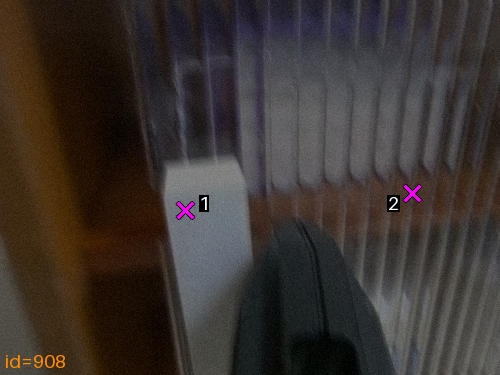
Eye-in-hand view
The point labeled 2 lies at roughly 6 inches from the camera.
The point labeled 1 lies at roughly 4 inches from the camera.
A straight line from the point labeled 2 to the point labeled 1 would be 4 inches long.
